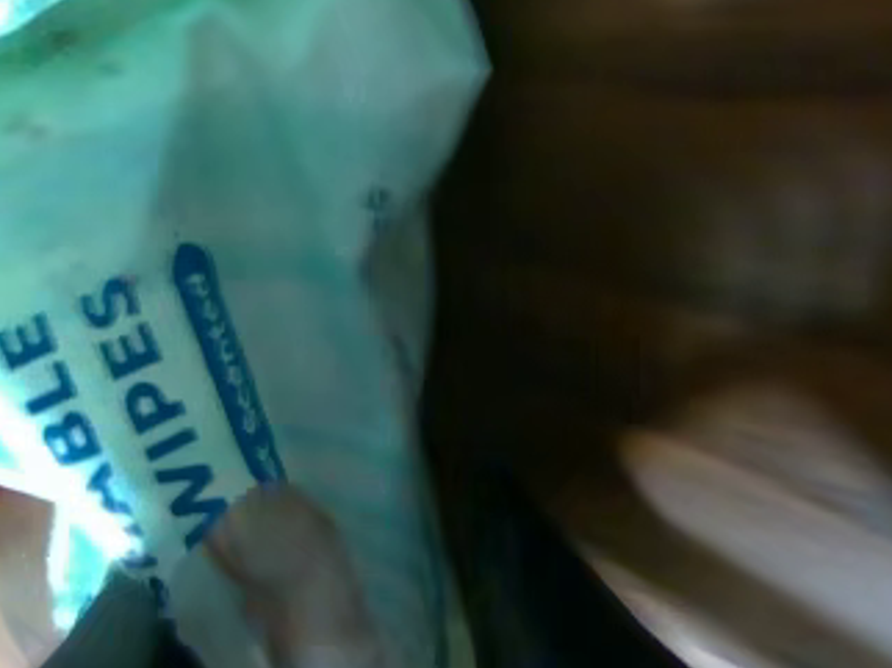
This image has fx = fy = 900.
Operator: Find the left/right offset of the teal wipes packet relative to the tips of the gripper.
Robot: Left 0.7 in
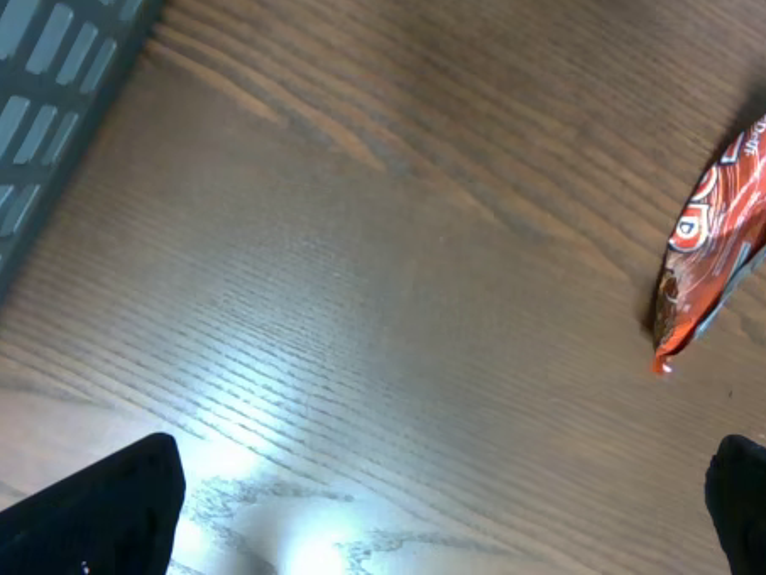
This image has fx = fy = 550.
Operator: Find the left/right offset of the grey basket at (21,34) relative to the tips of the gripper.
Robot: Left 5.5 in
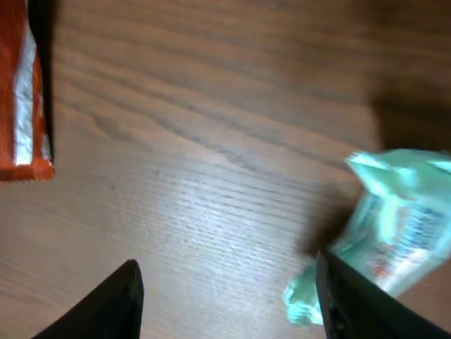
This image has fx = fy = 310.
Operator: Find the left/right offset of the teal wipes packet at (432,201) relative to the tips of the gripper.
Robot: Right 3.4 in
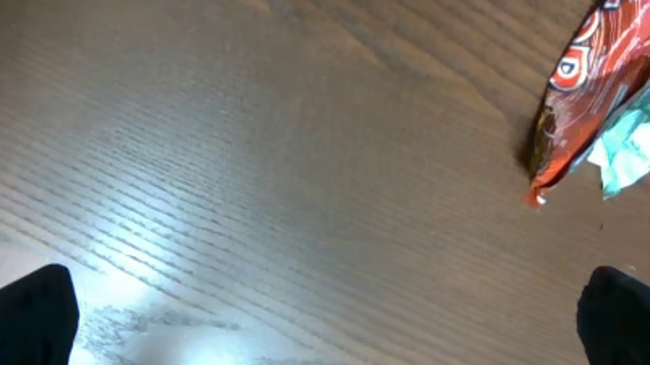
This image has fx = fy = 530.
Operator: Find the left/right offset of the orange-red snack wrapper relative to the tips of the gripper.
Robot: Right 6.9 in
